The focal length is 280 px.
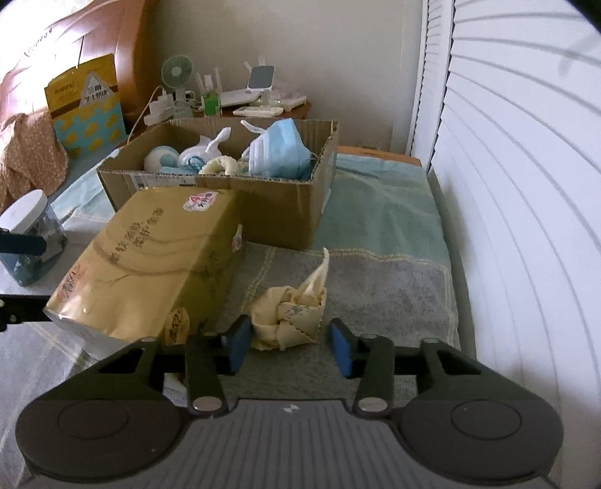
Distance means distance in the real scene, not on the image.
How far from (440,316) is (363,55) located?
0.83m

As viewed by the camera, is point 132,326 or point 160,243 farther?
point 160,243

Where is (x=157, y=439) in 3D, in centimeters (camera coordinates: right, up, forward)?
(-2.7, -3.5, 4.2)

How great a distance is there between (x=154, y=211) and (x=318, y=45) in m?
0.82

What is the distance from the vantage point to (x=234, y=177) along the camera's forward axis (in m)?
0.19

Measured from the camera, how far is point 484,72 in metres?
0.17

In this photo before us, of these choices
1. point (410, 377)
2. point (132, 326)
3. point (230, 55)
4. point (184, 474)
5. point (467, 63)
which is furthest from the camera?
point (230, 55)

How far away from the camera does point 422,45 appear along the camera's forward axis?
541mm

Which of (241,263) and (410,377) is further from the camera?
(241,263)

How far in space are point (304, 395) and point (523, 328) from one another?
13.2cm

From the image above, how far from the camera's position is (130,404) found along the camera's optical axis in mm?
50

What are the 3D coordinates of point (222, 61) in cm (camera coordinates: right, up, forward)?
(-24.5, 67.7, 76.5)

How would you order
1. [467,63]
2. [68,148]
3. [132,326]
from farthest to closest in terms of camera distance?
[68,148] → [467,63] → [132,326]

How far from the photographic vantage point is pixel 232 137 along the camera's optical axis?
309mm

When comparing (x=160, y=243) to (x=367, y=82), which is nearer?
(x=160, y=243)

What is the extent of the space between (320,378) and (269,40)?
94.2 cm

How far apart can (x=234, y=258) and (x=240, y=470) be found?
170mm

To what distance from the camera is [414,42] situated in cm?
56.9

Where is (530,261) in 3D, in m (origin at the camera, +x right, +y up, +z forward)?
(0.137, -0.002, 0.119)

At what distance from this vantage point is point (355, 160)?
0.34 meters

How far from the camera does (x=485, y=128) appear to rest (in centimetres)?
18.5

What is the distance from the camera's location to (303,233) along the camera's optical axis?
0.21 m

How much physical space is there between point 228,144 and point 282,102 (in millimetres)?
486
